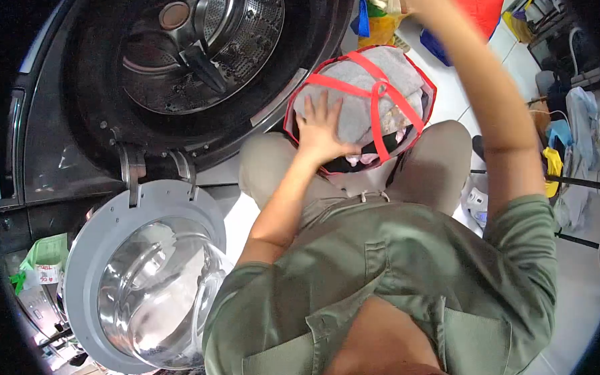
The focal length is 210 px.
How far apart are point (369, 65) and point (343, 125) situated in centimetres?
15.5

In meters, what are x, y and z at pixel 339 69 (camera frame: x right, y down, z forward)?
(0.086, -0.271, 0.410)

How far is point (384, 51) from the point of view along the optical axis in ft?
1.272

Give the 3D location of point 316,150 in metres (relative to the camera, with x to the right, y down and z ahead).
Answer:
(0.032, -0.071, 0.394)

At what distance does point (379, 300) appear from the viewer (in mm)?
179

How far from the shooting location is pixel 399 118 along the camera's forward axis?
431mm

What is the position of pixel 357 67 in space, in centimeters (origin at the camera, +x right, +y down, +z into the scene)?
(12.3, -26.5, 38.5)

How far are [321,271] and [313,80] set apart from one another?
15.80 inches

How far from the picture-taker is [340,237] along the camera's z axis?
0.863 feet

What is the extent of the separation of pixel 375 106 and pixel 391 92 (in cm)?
5.2

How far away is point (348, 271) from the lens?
217mm

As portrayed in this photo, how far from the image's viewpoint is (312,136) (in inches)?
15.88

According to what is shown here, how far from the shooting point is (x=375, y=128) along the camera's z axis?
39.7cm

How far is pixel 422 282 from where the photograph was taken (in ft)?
0.556

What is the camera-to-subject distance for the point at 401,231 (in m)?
0.235
